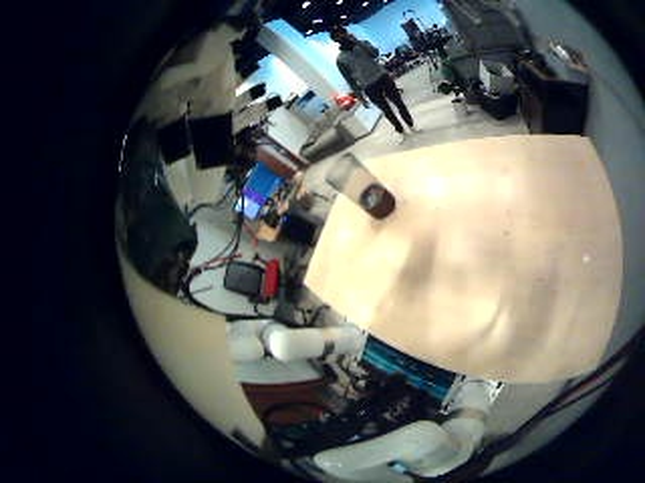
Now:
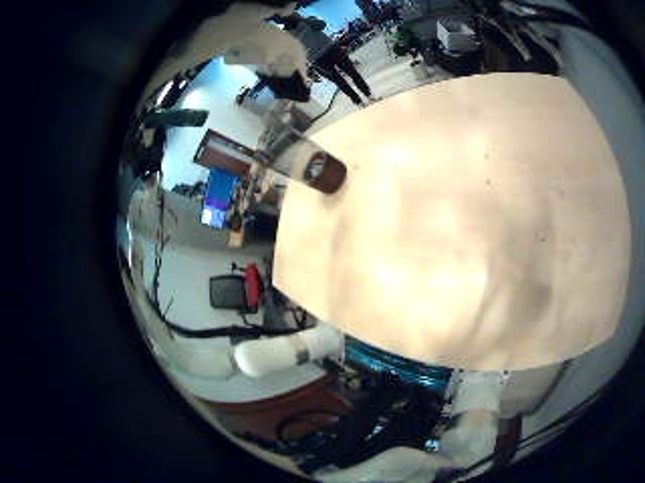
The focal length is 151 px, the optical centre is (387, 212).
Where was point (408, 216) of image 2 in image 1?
[442, 250]
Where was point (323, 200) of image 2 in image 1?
[370, 222]
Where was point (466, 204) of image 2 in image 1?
[488, 248]
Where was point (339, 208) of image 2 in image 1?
[384, 231]
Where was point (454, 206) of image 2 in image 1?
[479, 248]
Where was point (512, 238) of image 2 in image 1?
[518, 278]
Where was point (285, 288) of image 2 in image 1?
[317, 289]
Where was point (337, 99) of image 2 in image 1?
[380, 123]
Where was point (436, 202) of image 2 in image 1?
[466, 243]
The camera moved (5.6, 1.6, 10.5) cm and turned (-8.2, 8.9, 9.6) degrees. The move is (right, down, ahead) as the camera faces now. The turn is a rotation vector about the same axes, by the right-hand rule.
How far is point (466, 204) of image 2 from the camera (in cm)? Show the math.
Match in image 1: (488, 248)
Lens distortion: too large to triangulate
Depth: about 27.1 cm
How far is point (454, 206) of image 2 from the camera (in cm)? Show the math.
Match in image 1: (479, 248)
Lens distortion: too large to triangulate
Depth: about 28.2 cm
